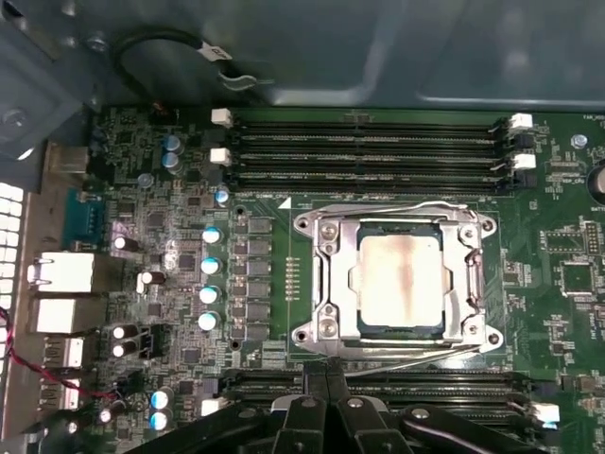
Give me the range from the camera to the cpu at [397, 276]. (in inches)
About 7.0 inches.
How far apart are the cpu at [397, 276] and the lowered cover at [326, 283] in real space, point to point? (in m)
About 0.034 meters.
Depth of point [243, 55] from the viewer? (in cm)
About 16.3 centimeters.
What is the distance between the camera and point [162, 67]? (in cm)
About 16.6 centimeters.
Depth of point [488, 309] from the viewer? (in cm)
About 18.5 centimeters.
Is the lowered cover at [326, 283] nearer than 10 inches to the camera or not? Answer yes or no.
Yes.
